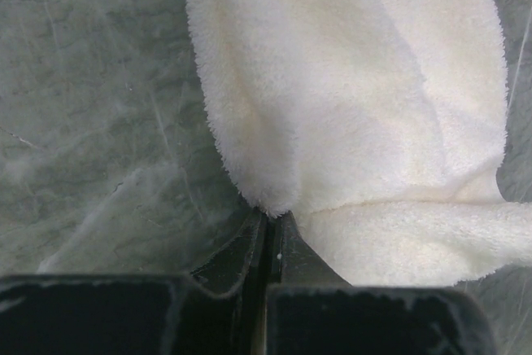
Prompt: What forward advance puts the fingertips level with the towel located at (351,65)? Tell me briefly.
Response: I'd say 1.8 in.

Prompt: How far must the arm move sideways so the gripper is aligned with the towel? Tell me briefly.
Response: Maybe 1.2 in to the right.

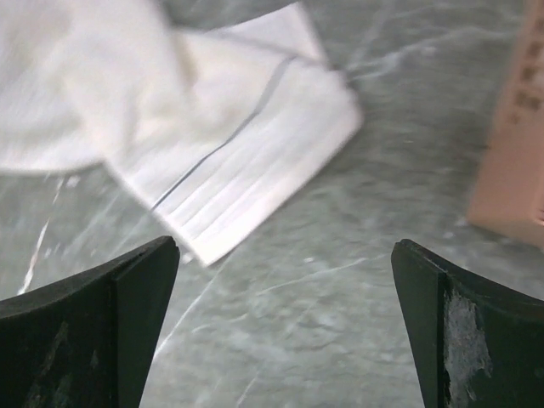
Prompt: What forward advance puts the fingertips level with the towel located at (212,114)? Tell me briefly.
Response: I'd say 6.5 in.

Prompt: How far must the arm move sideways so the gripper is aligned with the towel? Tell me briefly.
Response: Maybe 2.5 in to the left.

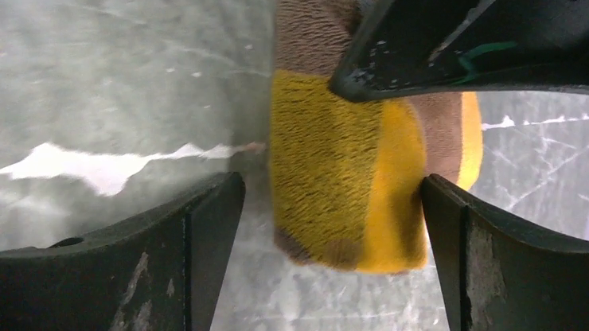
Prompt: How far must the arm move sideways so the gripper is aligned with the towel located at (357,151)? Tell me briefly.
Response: Maybe 0.4 in to the right.

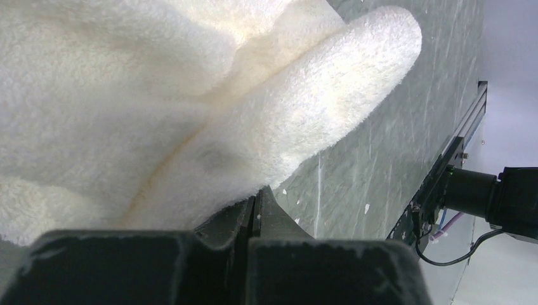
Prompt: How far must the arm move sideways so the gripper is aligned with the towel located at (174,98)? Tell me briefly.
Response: Maybe 1.1 in to the left.

